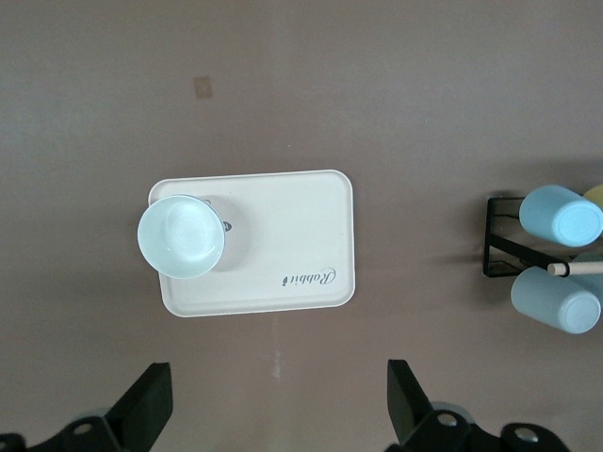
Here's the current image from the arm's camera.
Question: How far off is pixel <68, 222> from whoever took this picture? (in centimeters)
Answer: 55.1 cm

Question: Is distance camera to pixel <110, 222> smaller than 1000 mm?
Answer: yes

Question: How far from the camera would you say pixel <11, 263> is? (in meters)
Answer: 0.559 m

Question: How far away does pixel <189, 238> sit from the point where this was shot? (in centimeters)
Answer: 54.6 cm

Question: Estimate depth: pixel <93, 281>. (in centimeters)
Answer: 57.2 cm

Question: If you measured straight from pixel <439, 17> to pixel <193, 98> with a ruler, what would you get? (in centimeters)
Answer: 37.3 cm

